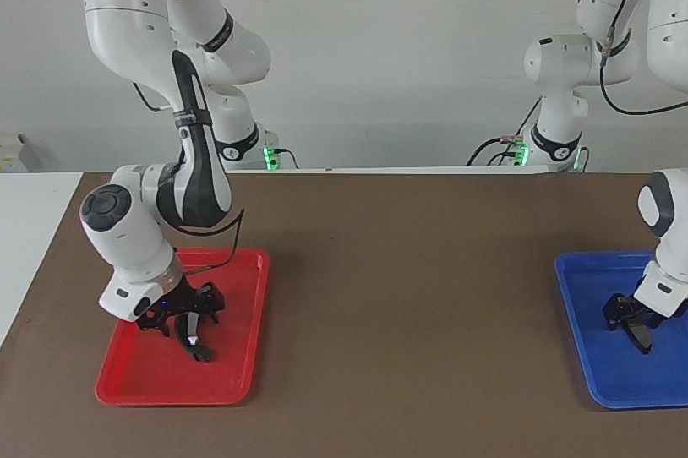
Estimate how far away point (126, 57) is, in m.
0.726
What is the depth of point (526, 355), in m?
0.973
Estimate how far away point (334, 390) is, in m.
0.924
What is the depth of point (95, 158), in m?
1.944
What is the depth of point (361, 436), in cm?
88.0
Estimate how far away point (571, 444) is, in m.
0.879
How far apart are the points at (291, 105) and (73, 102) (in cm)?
72.9
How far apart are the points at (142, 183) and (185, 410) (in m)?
0.391
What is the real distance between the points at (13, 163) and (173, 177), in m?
1.536
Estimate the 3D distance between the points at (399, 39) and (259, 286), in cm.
100.7
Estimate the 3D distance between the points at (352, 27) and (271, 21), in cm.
24.2
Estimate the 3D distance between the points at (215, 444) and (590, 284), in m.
0.774
